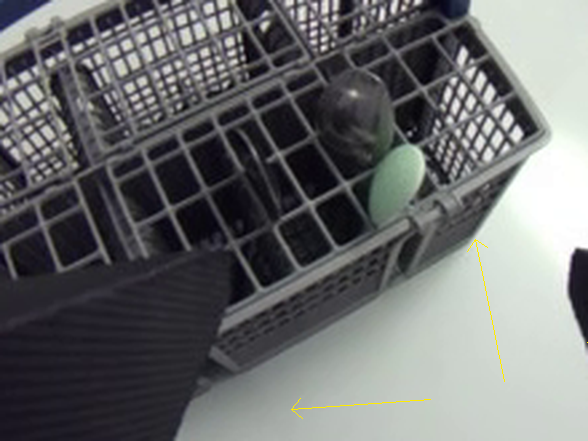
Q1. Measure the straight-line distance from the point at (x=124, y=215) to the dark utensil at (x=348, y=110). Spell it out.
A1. eighty-seven millimetres

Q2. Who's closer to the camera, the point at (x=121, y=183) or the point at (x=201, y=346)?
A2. the point at (x=201, y=346)

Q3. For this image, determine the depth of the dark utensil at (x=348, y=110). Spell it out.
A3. one hundred ninety-nine millimetres

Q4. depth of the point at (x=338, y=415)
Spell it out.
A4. two hundred ninety-five millimetres

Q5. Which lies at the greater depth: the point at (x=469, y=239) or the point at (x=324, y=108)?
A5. the point at (x=469, y=239)

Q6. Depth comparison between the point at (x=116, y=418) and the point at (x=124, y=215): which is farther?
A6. the point at (x=124, y=215)

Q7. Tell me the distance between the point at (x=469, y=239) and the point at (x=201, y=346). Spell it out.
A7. two hundred forty-two millimetres

